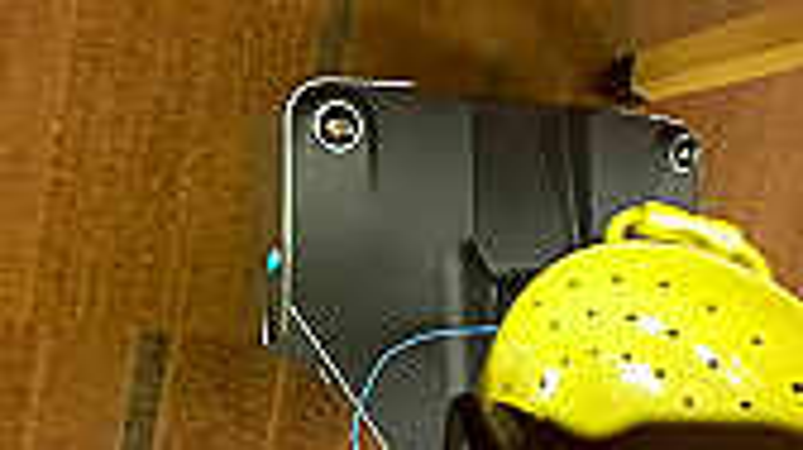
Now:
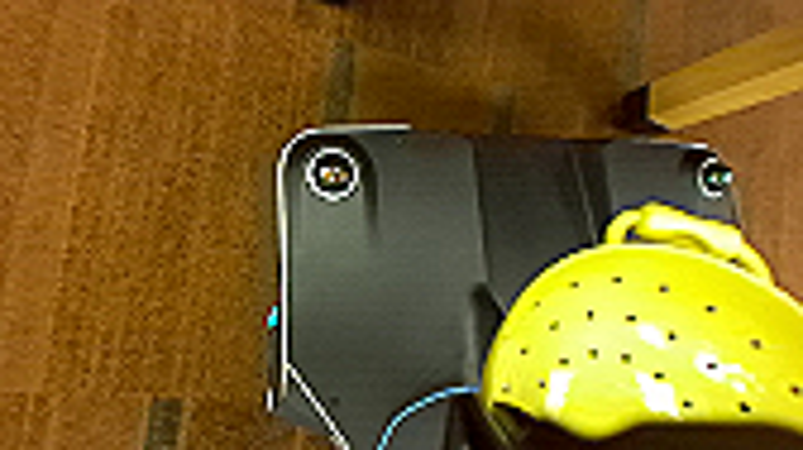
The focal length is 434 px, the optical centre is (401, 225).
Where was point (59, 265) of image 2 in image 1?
[44, 196]
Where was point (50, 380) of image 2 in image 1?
[37, 310]
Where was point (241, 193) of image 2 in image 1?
[231, 134]
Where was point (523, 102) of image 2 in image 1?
[514, 62]
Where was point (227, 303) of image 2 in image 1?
[215, 243]
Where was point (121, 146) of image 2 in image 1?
[107, 76]
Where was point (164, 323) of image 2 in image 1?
[154, 258]
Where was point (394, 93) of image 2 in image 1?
[389, 42]
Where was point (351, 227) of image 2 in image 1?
[353, 179]
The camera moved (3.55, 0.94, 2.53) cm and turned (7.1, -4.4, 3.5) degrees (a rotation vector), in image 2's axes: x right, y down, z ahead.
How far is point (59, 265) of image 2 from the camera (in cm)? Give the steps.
In image 1: (44, 196)
Lens distortion: small
With the camera's turn undone = (44, 196) rotated by (-7.1, 4.4, -3.5) degrees = (96, 270)
Shift in x = 96 - 59 = 37 px
Pixels from centre = 96 - 401 = -305 px
Depth = (focal length * move right - pixels from centre * move ahead) / shift = (434 * 3.55 - (-305) * 2.53) / 37 = (1540.7 - (-771.65)) / 37 = 2312.35 / 37 = 62.5 cm
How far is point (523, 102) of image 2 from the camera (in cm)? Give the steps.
In image 1: (514, 62)
Lens distortion: small
With the camera's turn undone = (514, 62) rotated by (-7.1, 4.4, -3.5) degrees = (537, 111)
Shift in x = 537 - 523 = 14 px
Pixels from centre = 537 - 401 = 136 px
Depth = (focal length * move right - pixels from centre * move ahead) / shift = (434 * 3.55 - 136 * 2.53) / 14 = (1540.7 - 344.08) / 14 = 1196.62 / 14 = 85.5 cm
